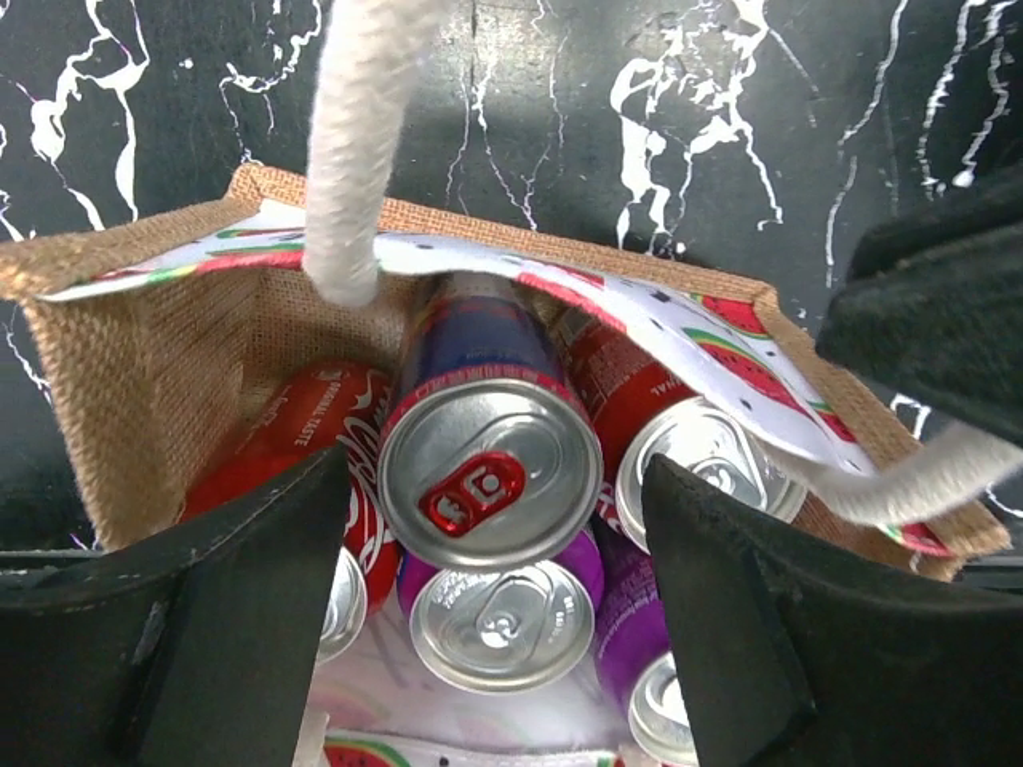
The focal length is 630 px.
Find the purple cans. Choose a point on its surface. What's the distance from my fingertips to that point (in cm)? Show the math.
Where the fingertips would meet: pixel (492, 467), depth ≈ 14.9 cm
Purple cans: pixel (504, 623), depth ≈ 17.9 cm
Ahead = object depth - fingertip depth = 17.9 - 14.9 = 3.0 cm
Right of the fingertips ≈ 0.3 cm
Down from the fingertips ≈ 4.9 cm
Straight-line distance = √(ahead² + right² + down²) = √(3.0² + 0.3² + 4.9²) = 5.8 cm
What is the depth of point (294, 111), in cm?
22.9
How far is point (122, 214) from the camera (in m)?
0.237
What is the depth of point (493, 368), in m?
0.135
